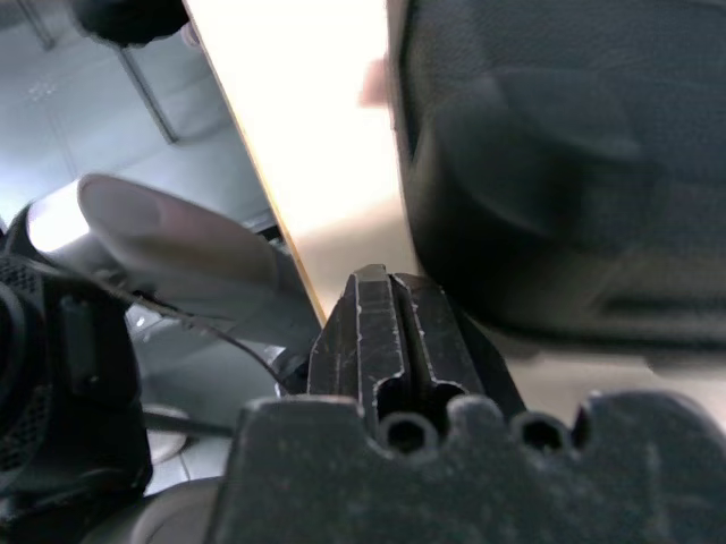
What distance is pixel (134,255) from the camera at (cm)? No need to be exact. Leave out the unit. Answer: 30
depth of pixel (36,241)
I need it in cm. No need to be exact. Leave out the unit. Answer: 28
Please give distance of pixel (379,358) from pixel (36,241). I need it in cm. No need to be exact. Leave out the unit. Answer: 30
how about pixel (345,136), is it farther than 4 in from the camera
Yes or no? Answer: yes
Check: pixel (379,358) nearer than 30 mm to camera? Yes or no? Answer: no
